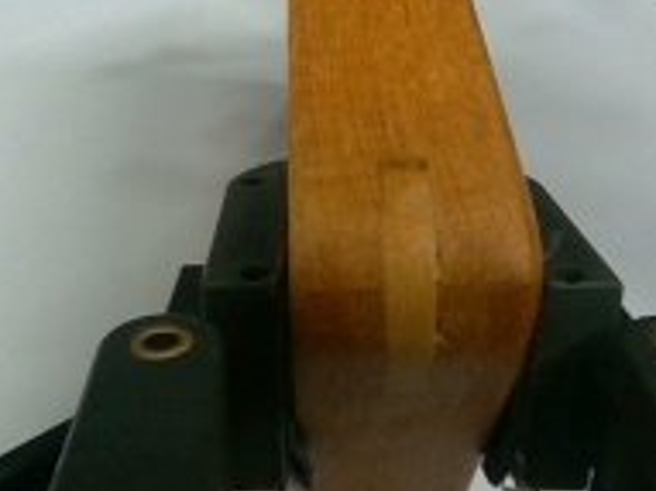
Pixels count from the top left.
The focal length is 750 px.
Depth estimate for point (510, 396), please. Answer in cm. 8.0 centimetres or so.
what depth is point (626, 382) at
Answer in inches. Approximately 2.9 inches.
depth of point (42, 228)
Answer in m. Approximately 0.199 metres.
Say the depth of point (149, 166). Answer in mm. 222 millimetres.
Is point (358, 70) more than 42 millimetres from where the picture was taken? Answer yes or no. Yes
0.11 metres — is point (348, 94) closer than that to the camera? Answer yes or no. Yes
